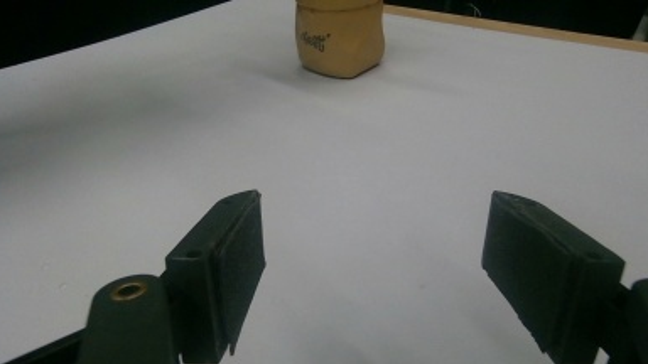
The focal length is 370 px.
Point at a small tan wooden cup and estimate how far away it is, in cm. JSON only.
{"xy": [338, 34], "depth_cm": 30.4}
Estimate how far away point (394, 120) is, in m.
0.27
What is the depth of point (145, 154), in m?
0.27
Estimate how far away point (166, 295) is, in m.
0.07
